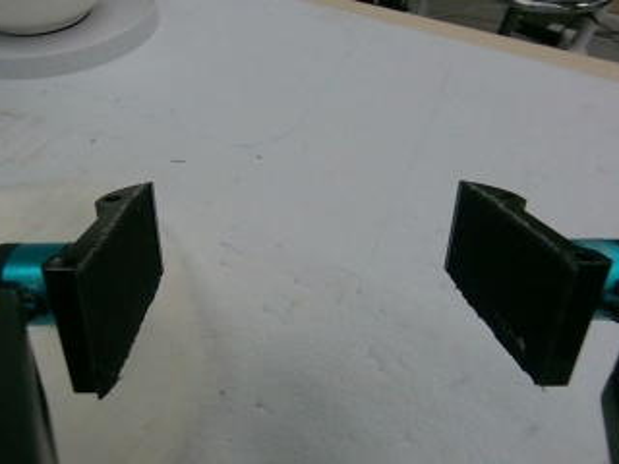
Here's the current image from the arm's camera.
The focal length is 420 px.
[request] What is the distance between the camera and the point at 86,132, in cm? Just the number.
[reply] 23.4
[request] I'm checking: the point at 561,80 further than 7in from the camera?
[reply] yep
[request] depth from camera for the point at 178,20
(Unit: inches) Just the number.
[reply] 13.1
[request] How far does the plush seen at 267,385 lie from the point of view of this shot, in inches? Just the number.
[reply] 6.0
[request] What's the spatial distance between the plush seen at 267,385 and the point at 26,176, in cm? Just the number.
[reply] 16.8
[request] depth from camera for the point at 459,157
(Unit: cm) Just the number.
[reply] 24.7
